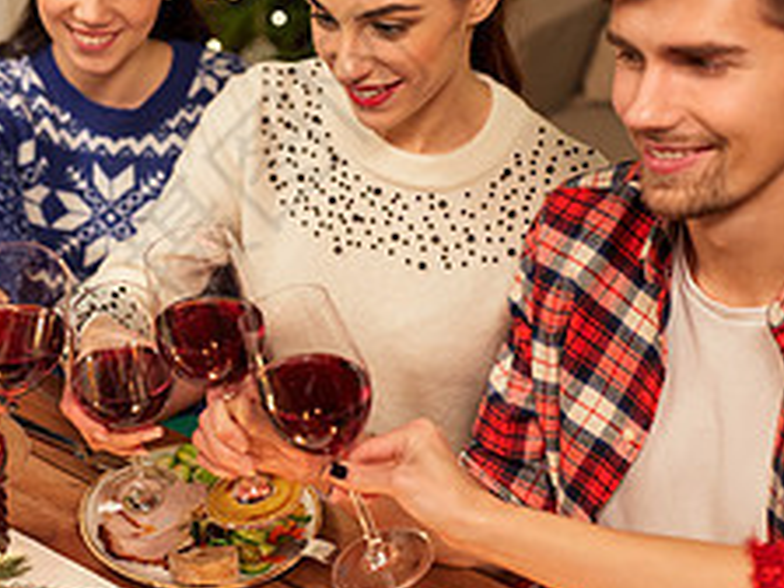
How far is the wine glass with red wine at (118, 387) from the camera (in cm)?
127.1
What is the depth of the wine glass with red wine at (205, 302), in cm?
129.1
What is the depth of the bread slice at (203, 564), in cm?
131.2
